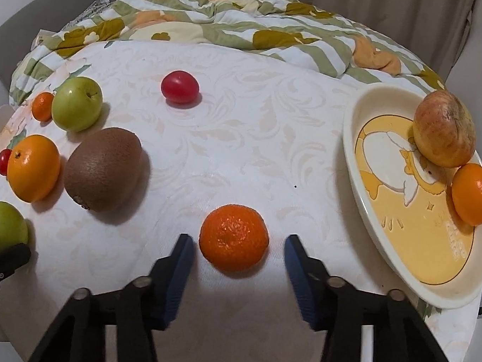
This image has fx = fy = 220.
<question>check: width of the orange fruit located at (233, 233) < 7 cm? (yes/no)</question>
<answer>yes</answer>
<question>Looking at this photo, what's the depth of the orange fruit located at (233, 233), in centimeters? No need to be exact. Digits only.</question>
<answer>10</answer>
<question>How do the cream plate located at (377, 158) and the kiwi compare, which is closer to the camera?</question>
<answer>kiwi</answer>
